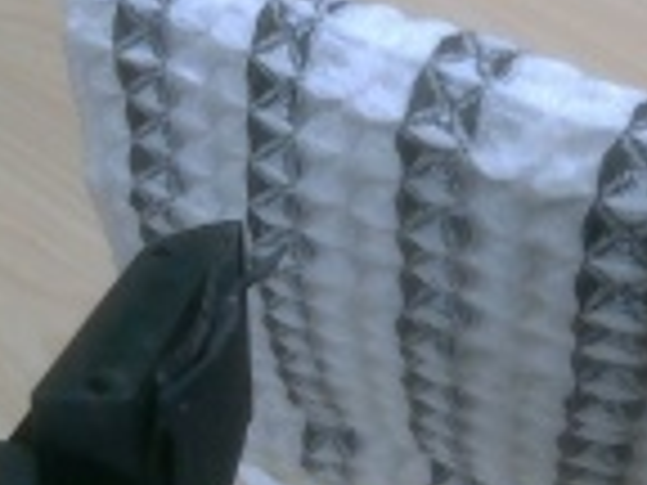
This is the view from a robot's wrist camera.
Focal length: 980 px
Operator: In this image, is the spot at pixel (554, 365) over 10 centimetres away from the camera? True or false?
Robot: True
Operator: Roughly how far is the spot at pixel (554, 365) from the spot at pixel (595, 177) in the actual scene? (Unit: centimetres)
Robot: 4.1 centimetres
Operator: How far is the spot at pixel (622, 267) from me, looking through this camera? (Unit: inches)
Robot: 5.5 inches
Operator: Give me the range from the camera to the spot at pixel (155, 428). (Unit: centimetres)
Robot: 7.2 centimetres
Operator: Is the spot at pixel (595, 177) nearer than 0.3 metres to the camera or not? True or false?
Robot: True
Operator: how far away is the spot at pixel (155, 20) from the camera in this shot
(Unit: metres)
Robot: 0.184 metres
